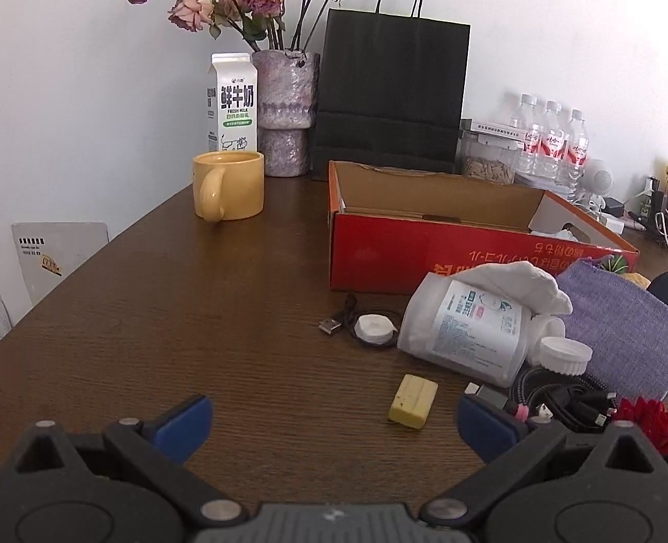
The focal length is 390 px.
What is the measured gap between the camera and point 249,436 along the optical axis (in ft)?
0.626

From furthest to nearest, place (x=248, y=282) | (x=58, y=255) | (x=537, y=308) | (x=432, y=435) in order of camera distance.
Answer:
(x=58, y=255), (x=248, y=282), (x=537, y=308), (x=432, y=435)

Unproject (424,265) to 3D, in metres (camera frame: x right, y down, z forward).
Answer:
(0.076, -0.006, 0.320)

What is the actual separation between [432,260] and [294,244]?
162 millimetres

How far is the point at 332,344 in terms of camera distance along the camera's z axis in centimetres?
27.0

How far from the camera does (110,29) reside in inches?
26.19

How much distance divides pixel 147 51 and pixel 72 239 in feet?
1.831

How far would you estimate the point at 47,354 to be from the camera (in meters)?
0.227

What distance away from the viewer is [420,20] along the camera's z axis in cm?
56.4

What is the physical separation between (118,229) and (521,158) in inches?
38.24

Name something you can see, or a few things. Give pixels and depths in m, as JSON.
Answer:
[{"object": "red cardboard box", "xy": [441, 248], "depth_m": 0.312}, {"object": "milk carton", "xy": [234, 100], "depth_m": 0.590}, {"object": "black paper bag", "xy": [389, 93], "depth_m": 0.623}, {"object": "purple cloth pouch", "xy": [632, 335], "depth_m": 0.220}, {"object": "yellow mug", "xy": [228, 192], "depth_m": 0.460}, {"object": "small yellow block", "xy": [413, 401], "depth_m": 0.208}]

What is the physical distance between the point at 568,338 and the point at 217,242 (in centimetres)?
36.0

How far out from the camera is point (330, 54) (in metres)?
0.601

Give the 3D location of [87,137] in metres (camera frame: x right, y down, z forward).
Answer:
(-0.617, -0.352, 0.788)

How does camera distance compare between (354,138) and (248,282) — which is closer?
(248,282)

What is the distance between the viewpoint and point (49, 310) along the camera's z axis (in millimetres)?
277

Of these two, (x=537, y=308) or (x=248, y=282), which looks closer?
(x=537, y=308)

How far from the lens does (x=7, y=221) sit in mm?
903
